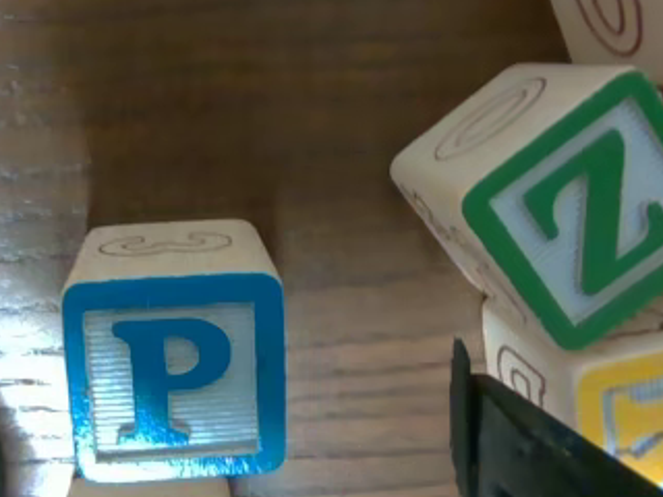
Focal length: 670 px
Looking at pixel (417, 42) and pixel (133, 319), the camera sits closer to pixel (133, 319).
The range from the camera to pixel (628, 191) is 0.096 m.
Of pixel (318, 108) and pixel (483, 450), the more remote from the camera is pixel (318, 108).
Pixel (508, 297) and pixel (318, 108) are 0.042 m apart.
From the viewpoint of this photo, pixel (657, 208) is 0.098 m away.
